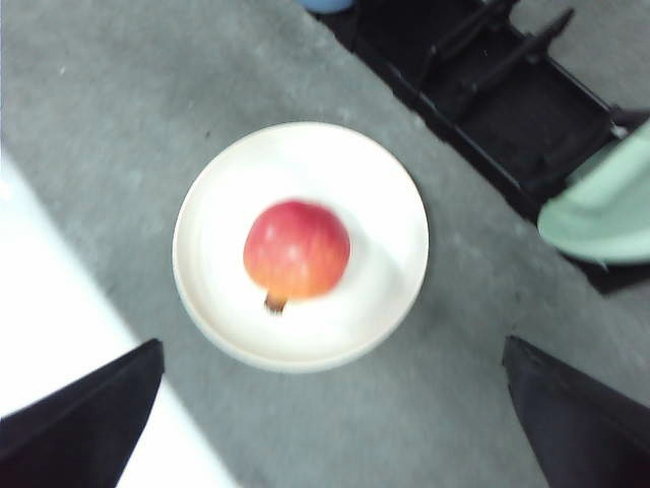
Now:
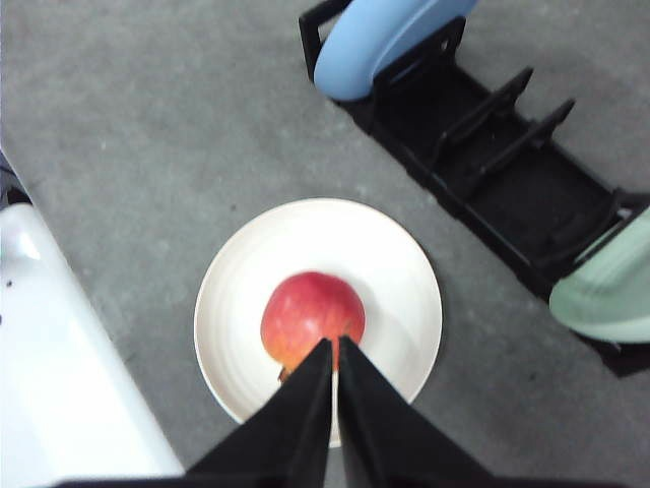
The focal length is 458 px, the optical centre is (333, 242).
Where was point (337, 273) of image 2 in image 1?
[321, 201]
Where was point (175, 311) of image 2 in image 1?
[153, 244]
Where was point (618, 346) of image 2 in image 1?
[604, 265]
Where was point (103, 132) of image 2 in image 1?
[61, 54]
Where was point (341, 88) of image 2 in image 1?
[321, 1]
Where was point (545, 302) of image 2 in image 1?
[534, 224]
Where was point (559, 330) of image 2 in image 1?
[546, 252]
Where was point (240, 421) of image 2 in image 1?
[226, 345]
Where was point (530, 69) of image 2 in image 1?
out of view
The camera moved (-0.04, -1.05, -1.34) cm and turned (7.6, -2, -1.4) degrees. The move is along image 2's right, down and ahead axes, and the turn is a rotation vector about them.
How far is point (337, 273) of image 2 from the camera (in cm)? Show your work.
Match in image 1: (321, 201)
Lens distortion: small
With the camera's turn undone = (321, 201) rotated by (-7.6, 2, 1.4) degrees = (337, 262)
Disparity in y = 262 - 273 = -11 px
Pixels from centre = 262 - 242 = 20 px
Depth = (focal length * move down - pixels from centre * move ahead) / disparity = (458 * (-1.05) - 20 * (-1.34)) / (-11) = (-480.9 - (-26.8)) / (-11) = -454.1 / (-11) = 41.3 cm
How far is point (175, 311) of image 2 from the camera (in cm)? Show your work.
Match in image 1: (153, 244)
Lens distortion: small
With the camera's turn undone = (153, 244) rotated by (-7.6, 2, 1.4) degrees = (169, 301)
Disparity in y = 301 - 311 = -10 px
Pixels from centre = 301 - 242 = 59 px
Depth = (focal length * move down - pixels from centre * move ahead) / disparity = (458 * (-1.05) - 59 * (-1.34)) / (-10) = (-480.9 - (-79.06)) / (-10) = -401.84 / (-10) = 40.2 cm
